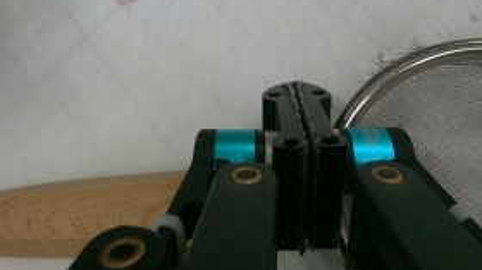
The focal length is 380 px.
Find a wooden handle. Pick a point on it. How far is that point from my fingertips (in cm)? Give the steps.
Where the fingertips would meet: pixel (284, 122), depth ≈ 11.2 cm
Wooden handle: pixel (52, 219), depth ≈ 10.0 cm
Forward = object depth − fingertip depth = 10.0 − 11.2 = -1.2 cm
Right of the fingertips ≈ -6.3 cm
Down from the fingertips ≈ 2.5 cm
Straight-line distance = √(forward² + right² + down²) = √((-1.2)² + (-6.3)² + 2.5²) = 6.9 cm
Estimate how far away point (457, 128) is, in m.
0.097
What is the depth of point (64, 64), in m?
0.158
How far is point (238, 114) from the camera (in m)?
0.121
